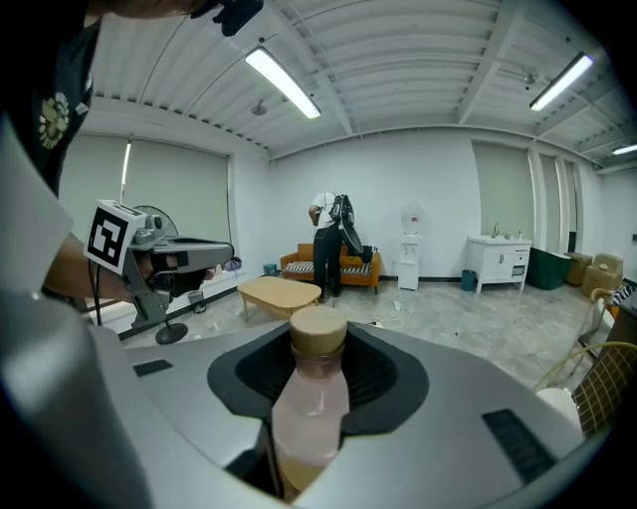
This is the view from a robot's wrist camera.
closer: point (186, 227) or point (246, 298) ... point (246, 298)
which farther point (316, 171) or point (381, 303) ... point (316, 171)
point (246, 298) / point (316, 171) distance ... 8.6 ft
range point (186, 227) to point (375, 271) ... 10.0 ft
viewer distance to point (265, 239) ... 10.7 ft
